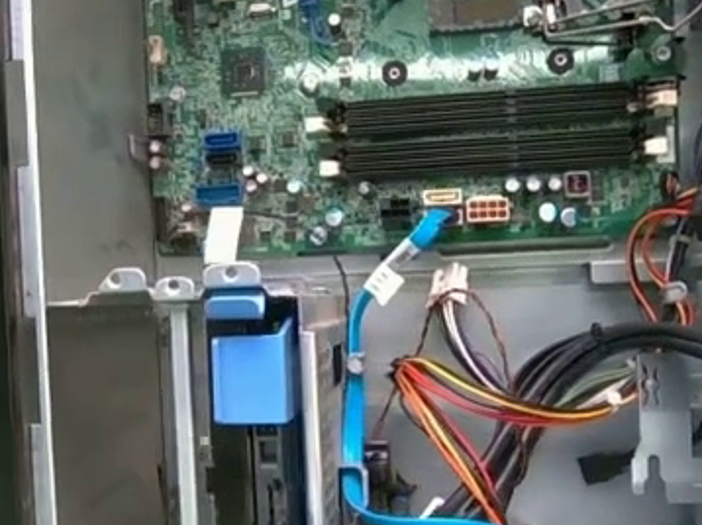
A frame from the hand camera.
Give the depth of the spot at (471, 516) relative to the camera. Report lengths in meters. It's about 0.301 meters away.
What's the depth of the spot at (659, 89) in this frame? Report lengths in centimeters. Close to 33.7 centimeters.
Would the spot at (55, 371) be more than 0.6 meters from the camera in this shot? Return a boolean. false
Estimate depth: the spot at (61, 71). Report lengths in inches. I'd say 12.0 inches.
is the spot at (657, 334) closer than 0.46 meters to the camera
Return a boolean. true
